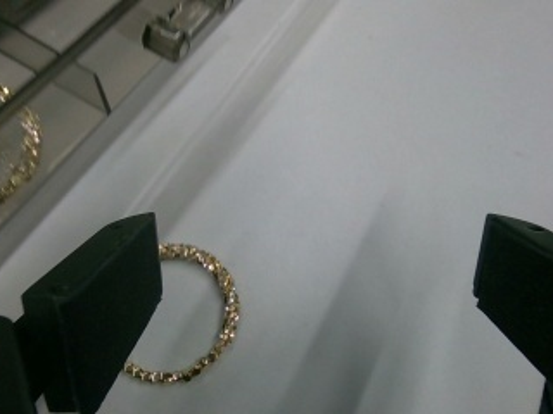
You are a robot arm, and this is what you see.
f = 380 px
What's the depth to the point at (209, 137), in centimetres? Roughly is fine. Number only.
16

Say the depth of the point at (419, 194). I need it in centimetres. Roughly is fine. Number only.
16

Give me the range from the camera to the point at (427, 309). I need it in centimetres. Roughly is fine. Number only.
14

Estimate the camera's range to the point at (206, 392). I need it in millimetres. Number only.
119

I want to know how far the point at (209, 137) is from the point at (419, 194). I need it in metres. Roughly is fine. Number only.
0.09

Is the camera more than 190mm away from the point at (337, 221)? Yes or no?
No

